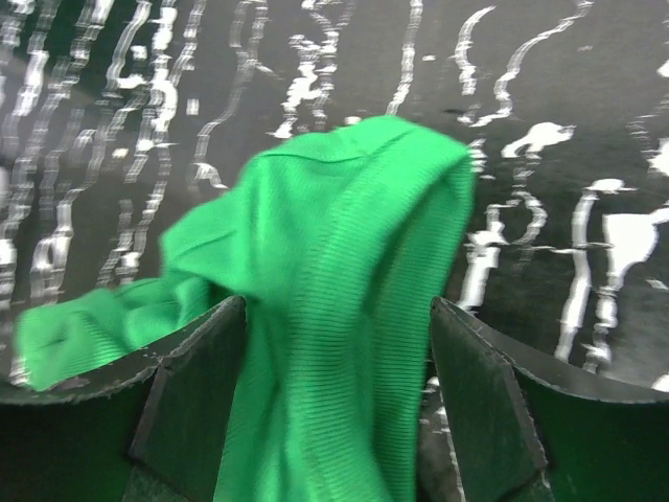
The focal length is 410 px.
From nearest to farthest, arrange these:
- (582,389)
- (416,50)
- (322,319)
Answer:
(582,389), (322,319), (416,50)

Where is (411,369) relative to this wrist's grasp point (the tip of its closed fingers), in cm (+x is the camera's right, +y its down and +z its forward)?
(2.9, 2.4, 0.5)

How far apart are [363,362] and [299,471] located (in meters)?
0.04

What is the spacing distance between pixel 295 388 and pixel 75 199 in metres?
0.22

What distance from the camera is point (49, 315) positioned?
0.757 ft

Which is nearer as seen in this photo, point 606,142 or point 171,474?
point 171,474

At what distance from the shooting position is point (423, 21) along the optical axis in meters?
0.19

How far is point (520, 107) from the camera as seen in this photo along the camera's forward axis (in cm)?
16.3

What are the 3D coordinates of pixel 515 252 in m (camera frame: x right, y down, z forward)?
(0.067, -0.001, 0.155)

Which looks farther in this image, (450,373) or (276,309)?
(276,309)

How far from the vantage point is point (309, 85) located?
8.08 inches

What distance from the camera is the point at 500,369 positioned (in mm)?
83

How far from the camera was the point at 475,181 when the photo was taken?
0.543ft

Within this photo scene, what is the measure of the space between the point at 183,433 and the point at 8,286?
0.881 ft

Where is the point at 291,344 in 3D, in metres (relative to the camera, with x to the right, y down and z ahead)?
(-0.016, 0.030, 0.139)

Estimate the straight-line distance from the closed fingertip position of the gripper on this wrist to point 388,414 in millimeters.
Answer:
44

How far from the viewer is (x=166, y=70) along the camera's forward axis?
0.818 feet

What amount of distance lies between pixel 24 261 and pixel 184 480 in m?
0.26

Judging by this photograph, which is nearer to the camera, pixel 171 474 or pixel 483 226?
pixel 171 474

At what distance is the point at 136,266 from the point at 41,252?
0.09 m

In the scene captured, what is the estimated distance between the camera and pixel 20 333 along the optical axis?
24.2 cm

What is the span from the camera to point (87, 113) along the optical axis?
0.900ft

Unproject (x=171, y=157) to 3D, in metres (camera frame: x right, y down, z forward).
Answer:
(-0.096, -0.057, 0.236)

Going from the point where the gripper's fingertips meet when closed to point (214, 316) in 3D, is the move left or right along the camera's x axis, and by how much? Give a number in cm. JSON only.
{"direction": "left", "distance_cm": 3.5}

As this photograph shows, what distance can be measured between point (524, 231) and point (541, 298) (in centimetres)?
2.6

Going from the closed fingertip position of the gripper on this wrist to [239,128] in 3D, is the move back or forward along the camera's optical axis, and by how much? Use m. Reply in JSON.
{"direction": "forward", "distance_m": 0.070}

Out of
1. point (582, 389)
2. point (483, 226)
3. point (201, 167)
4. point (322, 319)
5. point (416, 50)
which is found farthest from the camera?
point (201, 167)
